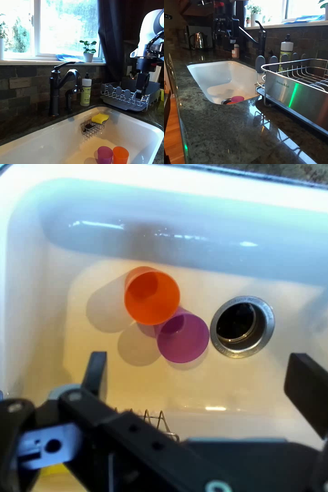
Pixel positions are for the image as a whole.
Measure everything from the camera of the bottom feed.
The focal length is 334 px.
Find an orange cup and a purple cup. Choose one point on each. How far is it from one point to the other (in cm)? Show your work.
Orange cup: pixel (153, 297), depth ~ 45.7 cm
Purple cup: pixel (183, 341), depth ~ 47.7 cm
Offset across the image ~ 7.6 cm
Depth offset = 47.7 - 45.7 = 2.0 cm
Total distance = sqrt(offset across the image**2 + depth offset**2) = sqrt(7.6**2 + 2.0**2) = 7.9 cm
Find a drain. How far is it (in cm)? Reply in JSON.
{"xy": [243, 326], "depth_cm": 55.0}
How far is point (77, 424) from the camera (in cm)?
10.6
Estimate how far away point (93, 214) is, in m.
0.470
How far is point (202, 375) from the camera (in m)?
0.566
